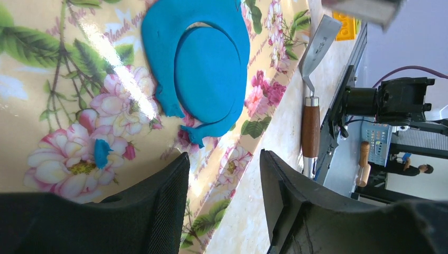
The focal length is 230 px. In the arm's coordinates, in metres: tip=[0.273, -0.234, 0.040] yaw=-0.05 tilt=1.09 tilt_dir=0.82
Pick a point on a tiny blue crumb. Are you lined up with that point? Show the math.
Tiny blue crumb: pixel (101, 150)
Spot straight below the gripper: (202, 151)
Offset right in the picture ≈ -0.070 m
Offset up in the picture ≈ 0.014 m
Picture right, in the arm's axes = (cos(yaw), sin(yaw)) = (cos(-0.05), sin(-0.05)) = (0.999, -0.050)
Picture up, in the arm's axes = (-sin(yaw), cos(yaw)) = (0.050, 0.999)
Move = offset right × picture right + offset up × picture up = -0.070 × (0.999, -0.050) + 0.014 × (0.050, 0.999) = (-0.069, 0.017) m
New position = tip + move = (0.273, -0.234) + (-0.069, 0.017) = (0.204, -0.217) m
Length of the move = √((-0.069)² + 0.017²) = 0.071 m
Lined up (within 0.02 m)? 0.071 ≥ 0.02, so no
